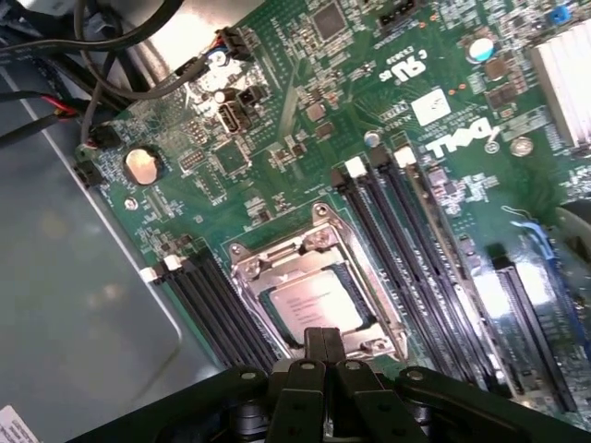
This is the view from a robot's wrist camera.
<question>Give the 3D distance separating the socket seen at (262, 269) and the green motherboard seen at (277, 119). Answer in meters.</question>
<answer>Close to 0.081 meters.</answer>
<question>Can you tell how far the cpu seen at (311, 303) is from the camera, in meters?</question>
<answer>It's 0.200 meters away.</answer>
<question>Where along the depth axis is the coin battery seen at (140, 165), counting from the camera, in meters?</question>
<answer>It's roughly 0.200 meters from the lens.</answer>
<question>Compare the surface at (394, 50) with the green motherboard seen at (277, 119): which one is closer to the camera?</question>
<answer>That would be the surface at (394, 50).</answer>
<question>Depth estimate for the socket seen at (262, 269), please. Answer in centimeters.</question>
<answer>It's roughly 20.3 centimeters from the lens.</answer>
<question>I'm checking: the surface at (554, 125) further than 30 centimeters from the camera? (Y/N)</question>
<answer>N</answer>
